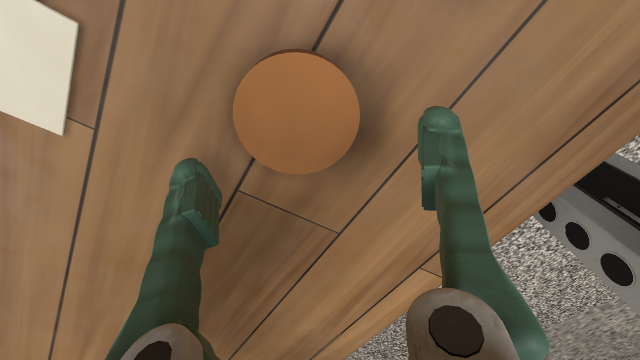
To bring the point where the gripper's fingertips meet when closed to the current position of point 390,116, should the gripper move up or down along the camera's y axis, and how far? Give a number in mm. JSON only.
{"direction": "up", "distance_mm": 29}

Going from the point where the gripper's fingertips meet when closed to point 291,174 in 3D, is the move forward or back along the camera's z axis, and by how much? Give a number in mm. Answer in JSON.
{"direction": "forward", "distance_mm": 56}

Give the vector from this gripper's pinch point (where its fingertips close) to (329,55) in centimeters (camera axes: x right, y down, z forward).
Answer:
(0.9, -5.8, 1.5)

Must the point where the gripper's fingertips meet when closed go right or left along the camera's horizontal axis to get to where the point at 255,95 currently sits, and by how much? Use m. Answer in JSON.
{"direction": "left", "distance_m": 0.031}

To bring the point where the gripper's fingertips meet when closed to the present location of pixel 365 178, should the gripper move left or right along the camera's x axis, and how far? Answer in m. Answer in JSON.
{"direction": "right", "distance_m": 0.037}

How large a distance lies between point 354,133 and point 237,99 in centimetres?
6.9

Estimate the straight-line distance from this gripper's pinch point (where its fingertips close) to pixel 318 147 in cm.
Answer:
3.2

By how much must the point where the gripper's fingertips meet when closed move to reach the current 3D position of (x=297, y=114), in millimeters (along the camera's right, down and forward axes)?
(-8, -26, 19)

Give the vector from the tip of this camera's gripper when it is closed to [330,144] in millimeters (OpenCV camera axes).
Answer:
(11, -11, 30)

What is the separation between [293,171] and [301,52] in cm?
7.0

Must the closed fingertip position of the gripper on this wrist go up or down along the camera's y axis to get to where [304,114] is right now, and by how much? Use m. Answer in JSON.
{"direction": "up", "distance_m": 0.026}

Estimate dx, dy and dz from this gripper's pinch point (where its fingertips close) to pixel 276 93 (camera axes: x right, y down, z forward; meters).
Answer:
(-0.019, -0.036, 0.012)

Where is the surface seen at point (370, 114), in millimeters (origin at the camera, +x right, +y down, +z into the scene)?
(32, -41, 170)

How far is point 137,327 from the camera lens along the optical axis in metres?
0.070

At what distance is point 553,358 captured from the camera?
93.13 inches

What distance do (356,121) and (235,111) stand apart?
6.9cm

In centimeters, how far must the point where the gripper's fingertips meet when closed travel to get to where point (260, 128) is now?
4.2

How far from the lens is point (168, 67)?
149 millimetres

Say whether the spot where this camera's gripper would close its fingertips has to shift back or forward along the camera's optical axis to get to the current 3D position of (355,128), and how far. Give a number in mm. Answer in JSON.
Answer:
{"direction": "forward", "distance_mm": 25}

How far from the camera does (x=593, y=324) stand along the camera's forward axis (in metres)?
2.073
